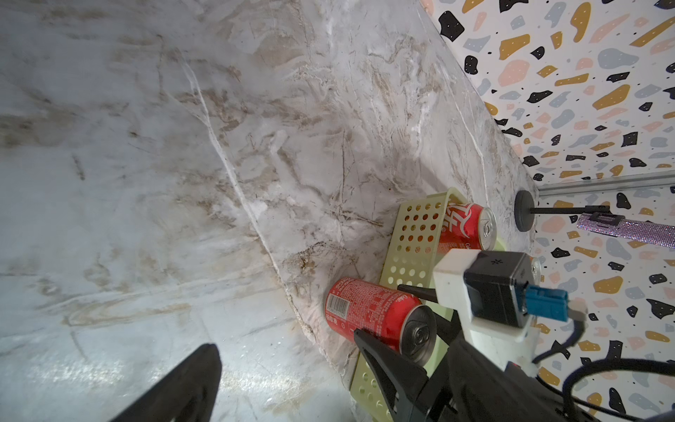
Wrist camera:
which way to nudge the arm for the pale yellow-green basket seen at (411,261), left or right
right
how far in front of the tool tip is the red cola can seen at (387,312), along the approach
Give it in millimeters.
It's 100 mm.
Camera-to-pale yellow-green basket range? Give it in millimeters.
It's 313 mm away.
What's the left-right separation from the fingertips to the red cola can seen at (387,312)? Give it in millimeters.
Probably 51 mm right.
